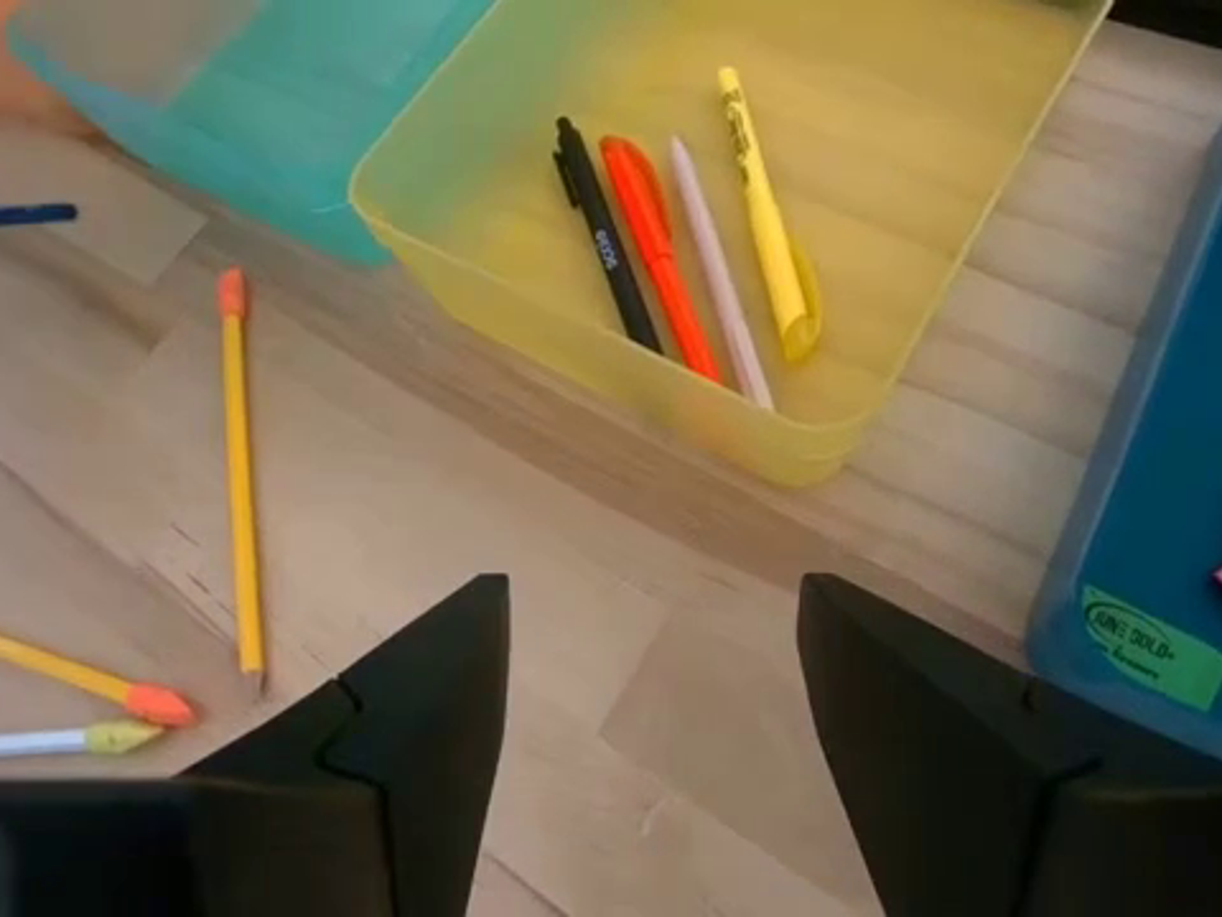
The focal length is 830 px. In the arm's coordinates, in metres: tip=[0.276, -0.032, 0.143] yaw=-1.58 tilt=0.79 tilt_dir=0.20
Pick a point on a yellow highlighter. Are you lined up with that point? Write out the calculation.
Yellow highlighter: pixel (785, 266)
Spot straight below the gripper: (736, 724)
Offset right in the picture ≈ 0.029 m
Offset up in the picture ≈ 0.158 m
Picture right, in the arm's axes = (cos(yaw), sin(yaw)) = (cos(-1.58), sin(-1.58)) = (-0.009, -1.000)
Picture up, in the arm's axes = (-sin(yaw), cos(yaw)) = (1.000, -0.009)
Move = offset right * picture right + offset up * picture up = 0.029 * (-0.009, -1.000) + 0.158 * (1.000, -0.009) = (0.158, -0.030) m
New position = tip + move = (0.276, -0.032) + (0.158, -0.030) = (0.434, -0.062) m
Length of the move = sqrt(0.158^2 + (-0.030)^2) = 0.161 m
Lined up (within 0.02 m)? 0.161 >= 0.02, so no
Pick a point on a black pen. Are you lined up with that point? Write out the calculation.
Black pen: pixel (581, 182)
Spot straight below the gripper: (736, 724)
Offset right in the picture ≈ -0.047 m
Offset up in the picture ≈ 0.209 m
Picture right, in the arm's axes = (cos(yaw), sin(yaw)) = (cos(-1.58), sin(-1.58)) = (-0.009, -1.000)
Picture up, in the arm's axes = (-sin(yaw), cos(yaw)) = (1.000, -0.009)
Move = offset right * picture right + offset up * picture up = -0.047 * (-0.009, -1.000) + 0.209 * (1.000, -0.009) = (0.209, 0.045) m
New position = tip + move = (0.276, -0.032) + (0.209, 0.045) = (0.485, 0.013) m
Length of the move = sqrt(0.209^2 + 0.045^2) = 0.214 m
Lined up (within 0.02 m)? 0.214 >= 0.02, so no
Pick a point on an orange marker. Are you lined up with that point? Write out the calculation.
Orange marker: pixel (632, 174)
Spot straight below the gripper: (736, 724)
Offset right in the picture ≈ -0.026 m
Offset up in the picture ≈ 0.208 m
Picture right, in the arm's axes = (cos(yaw), sin(yaw)) = (cos(-1.58), sin(-1.58)) = (-0.009, -1.000)
Picture up, in the arm's axes = (-sin(yaw), cos(yaw)) = (1.000, -0.009)
Move = offset right * picture right + offset up * picture up = -0.026 * (-0.009, -1.000) + 0.208 * (1.000, -0.009) = (0.208, 0.024) m
New position = tip + move = (0.276, -0.032) + (0.208, 0.024) = (0.484, -0.008) m
Length of the move = sqrt(0.208^2 + 0.024^2) = 0.209 m
Lined up (within 0.02 m)? 0.209 >= 0.02, so no
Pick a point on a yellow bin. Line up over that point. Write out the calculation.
Yellow bin: pixel (905, 87)
Spot straight below the gripper: (736, 724)
Offset right in the picture ≈ 0.085 m
Offset up in the picture ≈ 0.247 m
Picture right, in the arm's axes = (cos(yaw), sin(yaw)) = (cos(-1.58), sin(-1.58)) = (-0.009, -1.000)
Picture up, in the arm's axes = (-sin(yaw), cos(yaw)) = (1.000, -0.009)
Move = offset right * picture right + offset up * picture up = 0.085 * (-0.009, -1.000) + 0.247 * (1.000, -0.009) = (0.246, -0.087) m
New position = tip + move = (0.276, -0.032) + (0.246, -0.087) = (0.522, -0.119) m
Length of the move = sqrt(0.246^2 + (-0.087)^2) = 0.261 m
Lined up before moving (within 0.02 m)? 0.261 >= 0.02, so no
